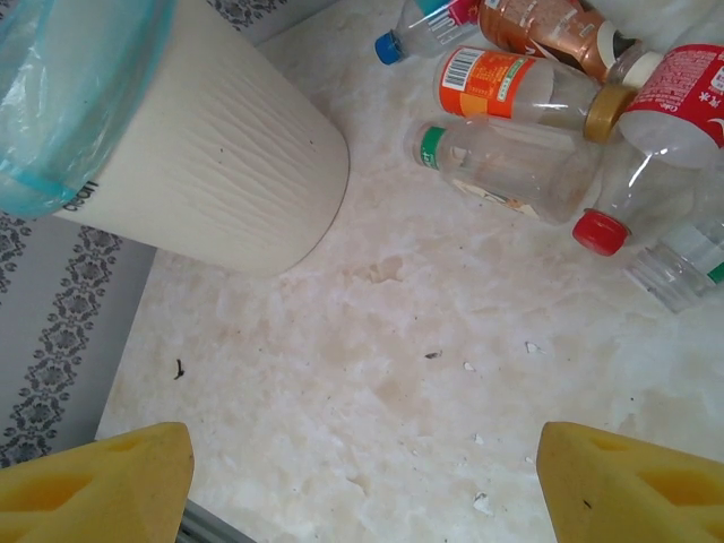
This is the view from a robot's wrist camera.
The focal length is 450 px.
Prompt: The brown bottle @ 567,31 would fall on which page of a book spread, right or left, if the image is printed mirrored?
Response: left

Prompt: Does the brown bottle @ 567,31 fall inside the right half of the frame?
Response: yes

